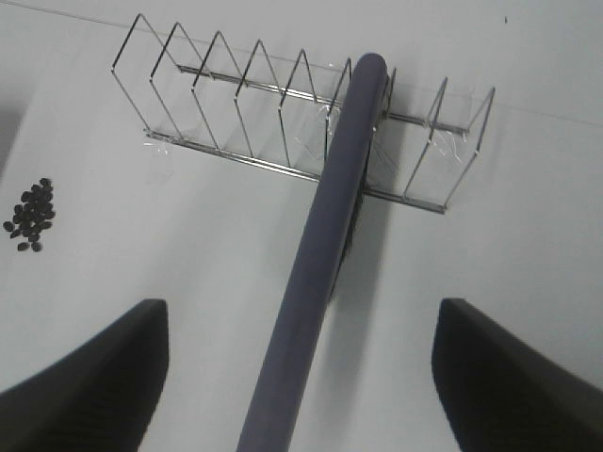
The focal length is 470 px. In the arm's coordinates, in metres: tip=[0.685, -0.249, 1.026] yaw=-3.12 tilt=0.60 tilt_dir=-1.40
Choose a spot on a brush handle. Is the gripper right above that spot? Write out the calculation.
Brush handle: pixel (270, 418)
Spot straight below the gripper: (324, 324)
Error right in the image ≈ -0.030 m
Error up in the image ≈ -0.050 m
Image right, in the arm's axes = (cos(yaw), sin(yaw)) = (cos(-3.12), sin(-3.12)) = (-1.000, -0.022)
Image up, in the arm's axes = (-sin(yaw), cos(yaw)) = (0.022, -1.000)
Move = error right × image right + error up × image up = -0.030 × (-1.000, -0.022) + (-0.050) × (0.022, -1.000) = (0.029, 0.051) m
Goal = tip + move = (0.685, -0.249) + (0.029, 0.051) = (0.714, -0.198) m
Length of the move = √(0.029² + 0.051²) = 0.059 m
Lined up (within 0.02 m)? 0.059 ≥ 0.02, so no
